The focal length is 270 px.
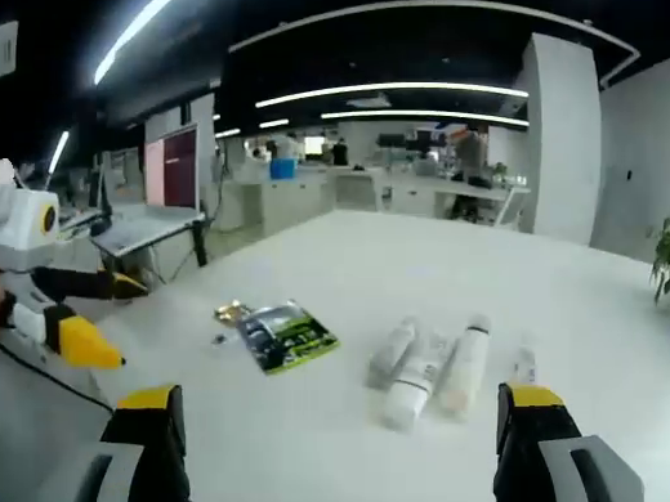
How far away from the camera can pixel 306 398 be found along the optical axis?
28.1cm

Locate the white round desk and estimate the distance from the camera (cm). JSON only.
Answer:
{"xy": [318, 461], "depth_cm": 20.1}

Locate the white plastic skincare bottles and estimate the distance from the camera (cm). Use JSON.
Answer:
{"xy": [432, 370], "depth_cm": 28.0}

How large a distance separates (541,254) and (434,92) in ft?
15.975

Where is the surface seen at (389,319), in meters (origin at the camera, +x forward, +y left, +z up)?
(0.433, -0.090, -0.113)

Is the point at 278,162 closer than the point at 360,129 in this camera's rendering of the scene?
Yes

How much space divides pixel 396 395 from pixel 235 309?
1.088ft

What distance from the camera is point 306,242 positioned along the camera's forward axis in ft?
2.747

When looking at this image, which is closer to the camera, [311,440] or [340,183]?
[311,440]

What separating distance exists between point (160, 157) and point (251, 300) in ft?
1.815

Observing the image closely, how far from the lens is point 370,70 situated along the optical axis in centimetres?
374.9

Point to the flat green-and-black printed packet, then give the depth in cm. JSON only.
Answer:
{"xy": [289, 334], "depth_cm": 39.8}

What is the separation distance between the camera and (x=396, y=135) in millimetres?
4907

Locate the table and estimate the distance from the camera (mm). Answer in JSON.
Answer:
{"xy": [357, 500], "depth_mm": 159}

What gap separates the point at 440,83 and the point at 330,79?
187.5 cm

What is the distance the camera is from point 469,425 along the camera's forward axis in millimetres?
223

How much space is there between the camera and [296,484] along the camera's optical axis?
0.175 meters

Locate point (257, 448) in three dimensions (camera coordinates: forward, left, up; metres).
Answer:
(0.212, 0.079, -0.195)

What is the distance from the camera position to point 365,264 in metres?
0.666

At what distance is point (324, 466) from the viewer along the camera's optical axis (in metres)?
0.195

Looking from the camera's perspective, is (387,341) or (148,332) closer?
(387,341)
